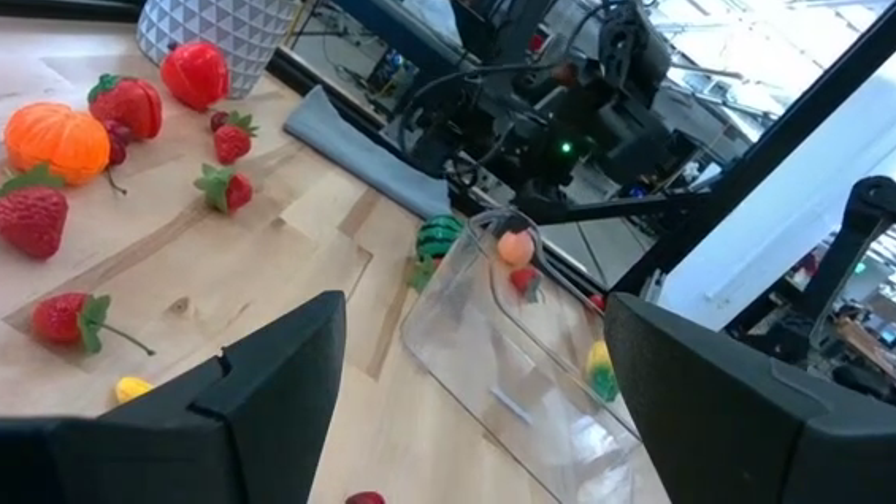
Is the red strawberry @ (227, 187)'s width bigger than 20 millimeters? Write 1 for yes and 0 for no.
1

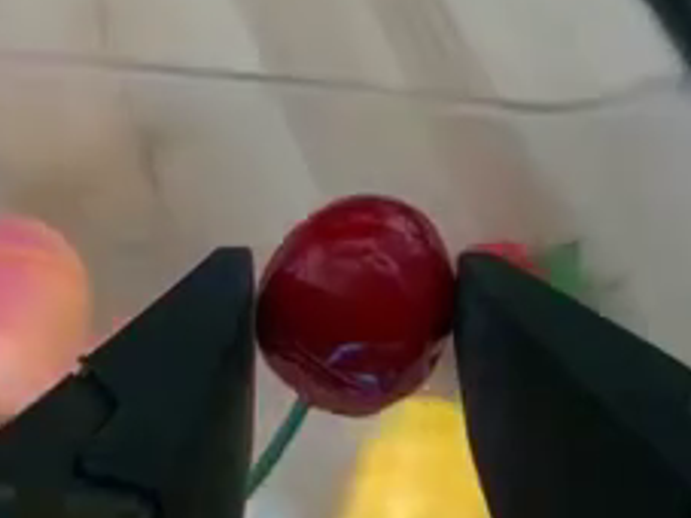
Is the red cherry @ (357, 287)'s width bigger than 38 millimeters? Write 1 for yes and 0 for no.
0

